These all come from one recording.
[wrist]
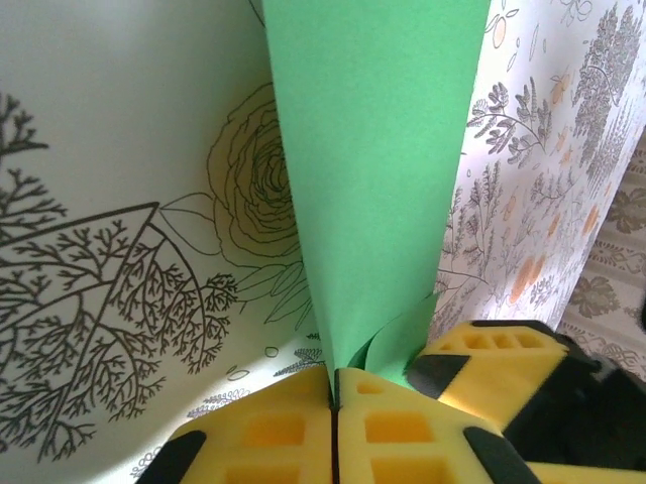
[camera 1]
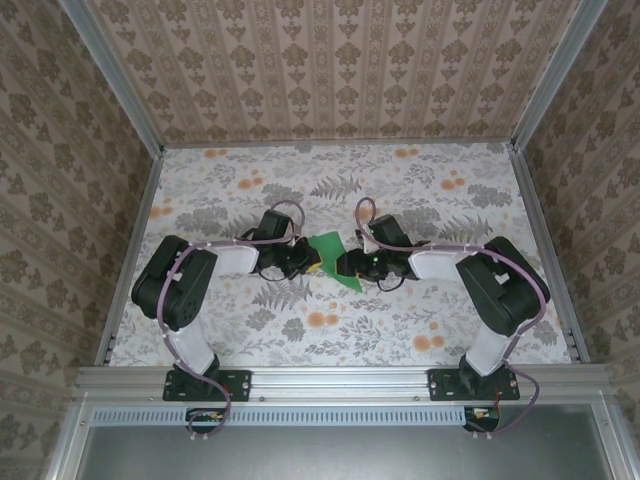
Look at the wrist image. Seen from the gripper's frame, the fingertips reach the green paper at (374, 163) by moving 1 cm right, 5 cm up and 2 cm forward.
